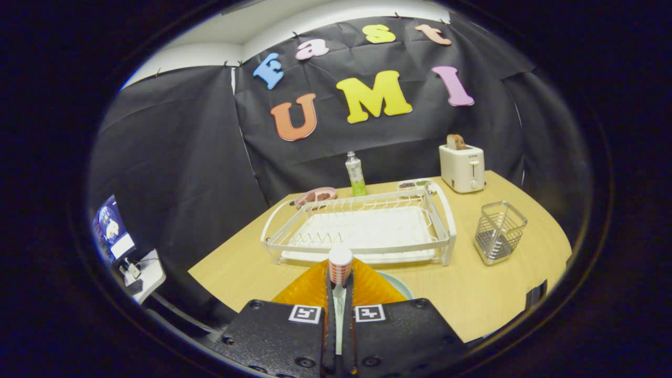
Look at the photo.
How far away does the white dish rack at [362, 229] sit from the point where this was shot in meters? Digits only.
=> 0.461
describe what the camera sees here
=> A gripper with two tag markers faces a wooden table holding a white dish rack, a toaster, a bottle and a metal basket, with black cloth and colourful letters behind.
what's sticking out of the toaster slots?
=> Something brown that looks like bread is in the toaster.
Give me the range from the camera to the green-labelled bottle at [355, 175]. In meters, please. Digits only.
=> 0.676
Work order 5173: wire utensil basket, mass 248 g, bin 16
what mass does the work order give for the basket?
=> The work order gives 248 g.
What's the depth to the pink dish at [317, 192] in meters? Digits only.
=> 0.874
